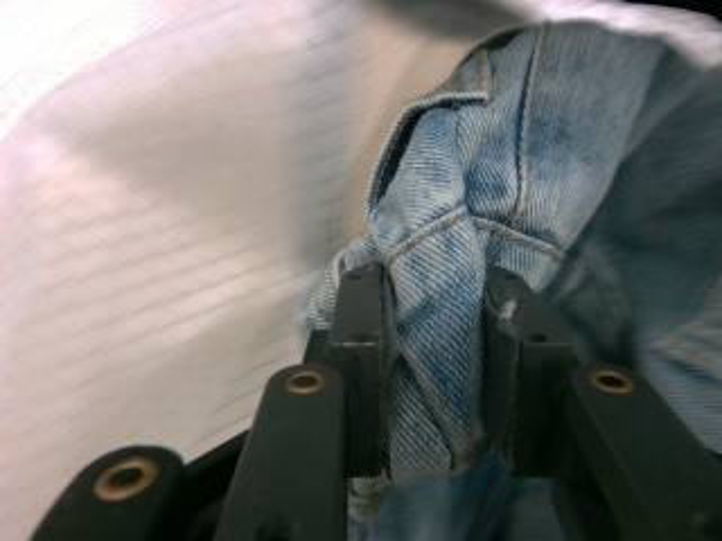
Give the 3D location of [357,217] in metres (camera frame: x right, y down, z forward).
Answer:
(-0.001, -0.024, 0.221)

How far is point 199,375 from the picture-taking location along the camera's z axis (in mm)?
180

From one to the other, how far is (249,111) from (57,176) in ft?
0.286

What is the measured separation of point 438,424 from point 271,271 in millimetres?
125

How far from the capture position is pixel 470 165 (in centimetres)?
13.3

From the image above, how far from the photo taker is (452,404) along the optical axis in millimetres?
93

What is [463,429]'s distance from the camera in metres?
0.093

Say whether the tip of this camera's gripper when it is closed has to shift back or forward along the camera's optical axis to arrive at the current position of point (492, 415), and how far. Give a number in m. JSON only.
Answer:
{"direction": "back", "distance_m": 0.027}

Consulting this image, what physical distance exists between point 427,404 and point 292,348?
0.342ft

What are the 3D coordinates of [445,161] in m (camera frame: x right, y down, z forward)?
(0.021, -0.027, 0.120)

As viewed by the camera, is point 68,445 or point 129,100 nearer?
point 68,445

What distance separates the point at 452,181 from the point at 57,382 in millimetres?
148

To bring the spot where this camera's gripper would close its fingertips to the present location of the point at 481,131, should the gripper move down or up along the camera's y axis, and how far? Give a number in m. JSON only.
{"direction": "up", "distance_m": 0.046}

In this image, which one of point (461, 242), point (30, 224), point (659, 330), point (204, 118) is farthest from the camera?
point (204, 118)

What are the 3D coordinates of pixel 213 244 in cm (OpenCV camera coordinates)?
(-6.0, -1.1, 20.4)

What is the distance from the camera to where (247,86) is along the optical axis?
0.811 feet

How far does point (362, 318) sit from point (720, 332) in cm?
13.6

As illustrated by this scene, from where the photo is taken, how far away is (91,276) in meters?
0.190

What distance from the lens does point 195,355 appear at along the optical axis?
183mm

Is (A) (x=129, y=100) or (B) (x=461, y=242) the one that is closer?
(B) (x=461, y=242)

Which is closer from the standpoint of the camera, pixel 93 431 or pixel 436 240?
pixel 436 240

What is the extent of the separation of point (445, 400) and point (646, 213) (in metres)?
0.117

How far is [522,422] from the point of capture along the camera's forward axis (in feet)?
0.245

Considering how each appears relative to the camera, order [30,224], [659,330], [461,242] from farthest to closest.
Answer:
1. [30,224]
2. [659,330]
3. [461,242]

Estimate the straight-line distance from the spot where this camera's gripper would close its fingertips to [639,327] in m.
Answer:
0.093

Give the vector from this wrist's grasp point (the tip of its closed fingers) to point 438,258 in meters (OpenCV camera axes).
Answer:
(0.000, -0.010, -0.013)

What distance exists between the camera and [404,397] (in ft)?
0.308
